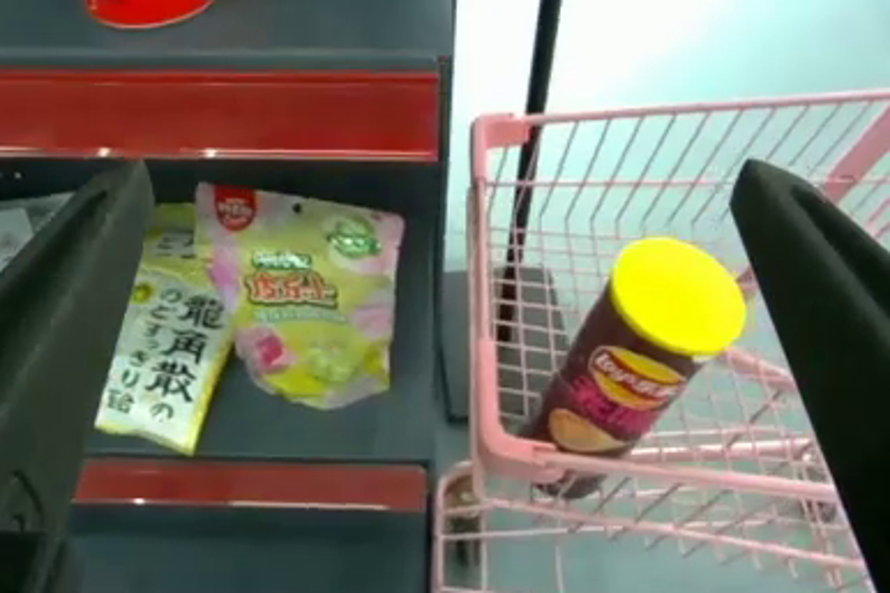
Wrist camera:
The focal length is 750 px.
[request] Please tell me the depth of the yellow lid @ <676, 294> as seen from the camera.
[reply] Approximately 0.384 metres
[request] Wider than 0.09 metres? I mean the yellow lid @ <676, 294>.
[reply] Nope
